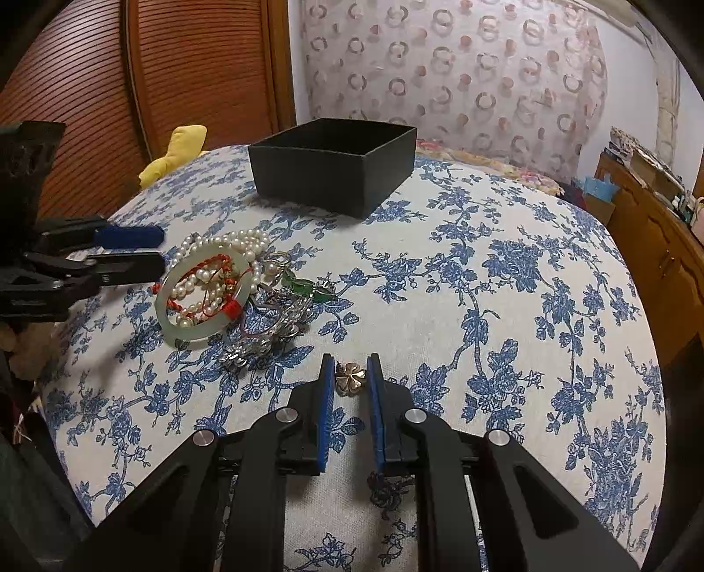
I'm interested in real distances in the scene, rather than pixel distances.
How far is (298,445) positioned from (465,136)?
2162 mm

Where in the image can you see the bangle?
(176,326)

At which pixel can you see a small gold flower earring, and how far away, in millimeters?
(348, 377), 124 millimeters

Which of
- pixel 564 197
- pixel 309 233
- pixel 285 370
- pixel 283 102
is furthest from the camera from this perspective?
pixel 283 102

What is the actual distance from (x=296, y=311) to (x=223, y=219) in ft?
0.512

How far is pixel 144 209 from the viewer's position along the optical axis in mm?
286

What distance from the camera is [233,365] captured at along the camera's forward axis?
0.133 meters

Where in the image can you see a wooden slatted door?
(132,88)

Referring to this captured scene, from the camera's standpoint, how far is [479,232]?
20.7cm

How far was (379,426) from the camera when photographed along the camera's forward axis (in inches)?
3.05

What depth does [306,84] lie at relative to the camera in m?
1.748

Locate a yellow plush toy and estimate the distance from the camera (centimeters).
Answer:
(176,152), 53.1 centimeters

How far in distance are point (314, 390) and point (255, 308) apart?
8.4 centimetres

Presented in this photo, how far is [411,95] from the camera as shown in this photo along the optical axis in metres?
1.556

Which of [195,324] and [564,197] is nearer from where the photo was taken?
[195,324]

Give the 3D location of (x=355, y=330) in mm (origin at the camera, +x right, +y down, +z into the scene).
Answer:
(3, 18, 147)

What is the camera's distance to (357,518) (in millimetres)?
83

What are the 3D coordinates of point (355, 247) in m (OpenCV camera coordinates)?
(0.003, -0.036, 0.195)

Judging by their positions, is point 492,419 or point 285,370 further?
point 285,370

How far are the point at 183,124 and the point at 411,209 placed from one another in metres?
1.003

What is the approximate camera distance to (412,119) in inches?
66.81
